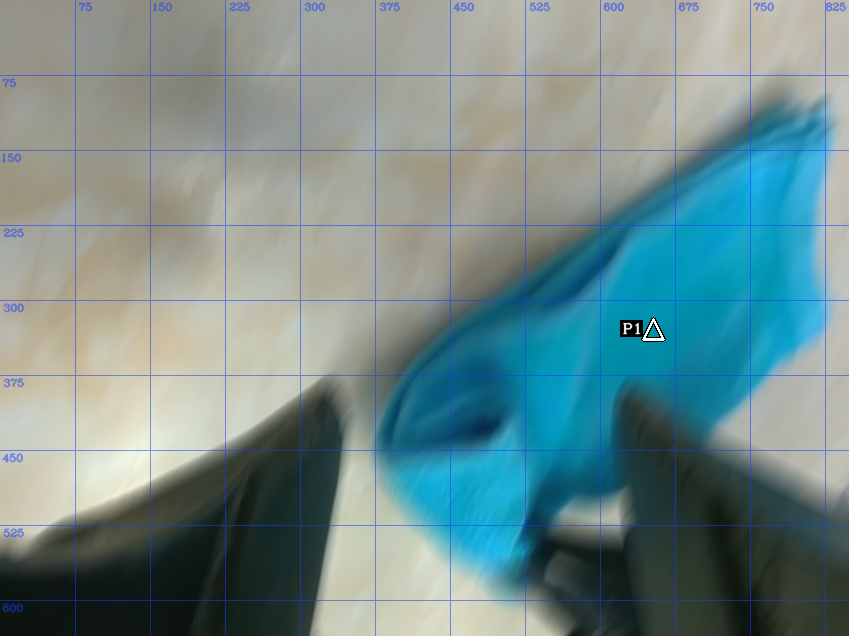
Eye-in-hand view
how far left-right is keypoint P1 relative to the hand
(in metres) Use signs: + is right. 0.068
